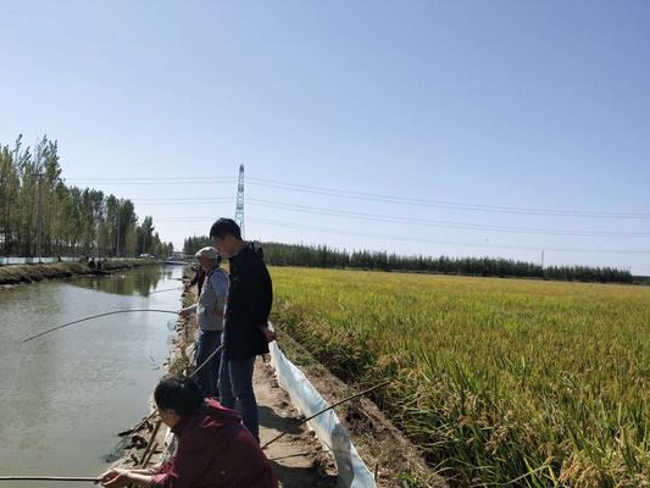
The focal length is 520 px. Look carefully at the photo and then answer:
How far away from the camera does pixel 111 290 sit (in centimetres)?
2600

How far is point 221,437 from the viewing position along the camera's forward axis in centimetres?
237

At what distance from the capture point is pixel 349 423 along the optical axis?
4536 millimetres

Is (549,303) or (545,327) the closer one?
(545,327)

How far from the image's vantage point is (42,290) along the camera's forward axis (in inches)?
900

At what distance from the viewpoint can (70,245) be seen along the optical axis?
206 ft

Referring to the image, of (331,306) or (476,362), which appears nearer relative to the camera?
(476,362)

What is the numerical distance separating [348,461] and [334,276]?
2879cm

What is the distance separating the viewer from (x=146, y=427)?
5.42 meters

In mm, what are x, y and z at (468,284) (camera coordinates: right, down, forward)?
(7491, 2141, 27405)

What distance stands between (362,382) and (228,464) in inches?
149

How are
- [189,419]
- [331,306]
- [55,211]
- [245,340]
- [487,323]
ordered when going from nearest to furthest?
[189,419], [245,340], [487,323], [331,306], [55,211]

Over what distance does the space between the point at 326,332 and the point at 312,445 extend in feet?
10.4

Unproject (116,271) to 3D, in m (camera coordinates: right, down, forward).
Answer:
(-19.53, 2.59, 48.06)

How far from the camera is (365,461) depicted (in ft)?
12.2

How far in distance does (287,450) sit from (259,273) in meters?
1.71

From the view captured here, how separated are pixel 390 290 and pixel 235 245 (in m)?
14.0

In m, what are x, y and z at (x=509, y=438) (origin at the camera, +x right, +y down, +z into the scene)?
(1.13, 1.20, 3.24)

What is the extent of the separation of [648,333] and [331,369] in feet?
17.1

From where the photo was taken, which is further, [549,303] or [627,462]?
[549,303]

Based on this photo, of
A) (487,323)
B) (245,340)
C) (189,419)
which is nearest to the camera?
(189,419)

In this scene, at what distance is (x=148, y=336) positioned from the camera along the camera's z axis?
12.7 meters

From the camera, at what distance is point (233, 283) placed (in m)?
3.81
